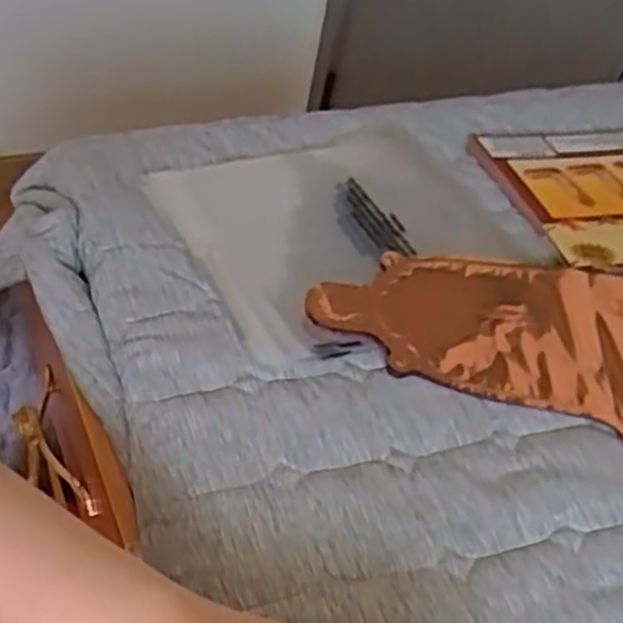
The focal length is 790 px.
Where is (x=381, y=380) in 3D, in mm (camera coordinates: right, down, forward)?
(38, 42, 469)

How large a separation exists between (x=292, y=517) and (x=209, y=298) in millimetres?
165

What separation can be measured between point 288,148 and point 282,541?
0.346 metres

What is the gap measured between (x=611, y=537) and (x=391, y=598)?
0.127m

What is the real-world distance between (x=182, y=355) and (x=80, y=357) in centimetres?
6.7

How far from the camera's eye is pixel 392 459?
0.429 metres

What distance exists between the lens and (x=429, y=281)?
0.523m

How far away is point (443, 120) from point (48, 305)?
1.209 feet

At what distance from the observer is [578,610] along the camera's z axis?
1.232ft

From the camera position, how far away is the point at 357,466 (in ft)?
1.370

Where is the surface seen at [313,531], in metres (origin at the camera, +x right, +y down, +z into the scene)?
(0.001, 0.107, 0.378)

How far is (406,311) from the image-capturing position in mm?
504

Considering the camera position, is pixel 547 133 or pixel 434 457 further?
pixel 547 133

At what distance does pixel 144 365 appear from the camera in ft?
1.465

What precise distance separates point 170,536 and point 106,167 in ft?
0.984

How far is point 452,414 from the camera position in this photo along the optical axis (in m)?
0.454

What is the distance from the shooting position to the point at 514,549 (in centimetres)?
39.5

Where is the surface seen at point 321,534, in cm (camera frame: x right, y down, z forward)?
(0.5, 10.9, 37.7)

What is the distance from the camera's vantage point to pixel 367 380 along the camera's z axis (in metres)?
0.468
